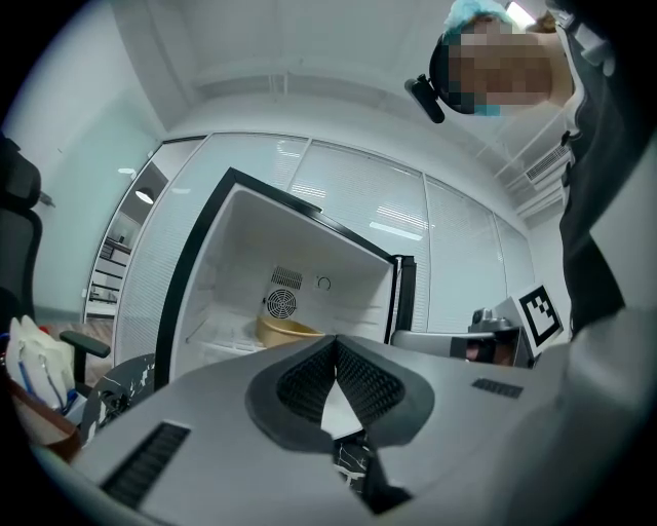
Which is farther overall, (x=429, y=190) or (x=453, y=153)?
(x=453, y=153)

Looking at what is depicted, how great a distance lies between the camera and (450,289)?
0.963 metres

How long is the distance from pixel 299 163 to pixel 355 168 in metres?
0.460

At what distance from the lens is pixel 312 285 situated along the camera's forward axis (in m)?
0.479

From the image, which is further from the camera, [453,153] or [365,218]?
[453,153]

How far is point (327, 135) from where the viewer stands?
1.205 metres

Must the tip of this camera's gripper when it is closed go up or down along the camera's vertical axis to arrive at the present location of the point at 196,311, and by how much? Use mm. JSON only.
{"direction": "down", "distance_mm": 24}

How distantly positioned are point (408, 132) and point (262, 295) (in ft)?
7.129

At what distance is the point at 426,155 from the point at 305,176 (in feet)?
4.359

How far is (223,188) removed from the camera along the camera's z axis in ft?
0.613

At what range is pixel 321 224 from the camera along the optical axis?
276 mm

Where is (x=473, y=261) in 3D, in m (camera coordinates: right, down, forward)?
(1.250, -0.001, 1.080)

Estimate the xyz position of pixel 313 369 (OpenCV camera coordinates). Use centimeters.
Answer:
(-1.1, 6.6, 8.3)

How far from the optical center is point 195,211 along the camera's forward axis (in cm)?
87.2

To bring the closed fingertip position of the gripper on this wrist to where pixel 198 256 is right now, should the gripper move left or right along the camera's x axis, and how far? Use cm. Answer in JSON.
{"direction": "left", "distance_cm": 17.7}

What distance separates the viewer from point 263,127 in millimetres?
1154

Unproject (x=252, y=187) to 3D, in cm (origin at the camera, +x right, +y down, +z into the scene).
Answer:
(-12.3, -11.5, 21.2)

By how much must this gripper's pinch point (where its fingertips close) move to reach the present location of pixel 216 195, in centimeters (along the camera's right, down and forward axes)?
(-17.1, -14.7, 7.0)

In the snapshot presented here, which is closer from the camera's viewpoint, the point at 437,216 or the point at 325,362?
the point at 325,362

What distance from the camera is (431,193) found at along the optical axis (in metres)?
1.200

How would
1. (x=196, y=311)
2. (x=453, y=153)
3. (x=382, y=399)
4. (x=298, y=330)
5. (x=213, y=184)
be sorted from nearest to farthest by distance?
(x=382, y=399) → (x=196, y=311) → (x=298, y=330) → (x=213, y=184) → (x=453, y=153)

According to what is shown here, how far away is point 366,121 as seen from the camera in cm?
133.6

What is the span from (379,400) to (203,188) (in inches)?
58.12

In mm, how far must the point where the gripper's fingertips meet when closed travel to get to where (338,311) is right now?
384

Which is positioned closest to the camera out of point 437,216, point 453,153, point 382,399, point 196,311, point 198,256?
point 382,399

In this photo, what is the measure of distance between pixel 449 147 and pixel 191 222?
2.853 metres

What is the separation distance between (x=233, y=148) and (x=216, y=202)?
148.8 centimetres
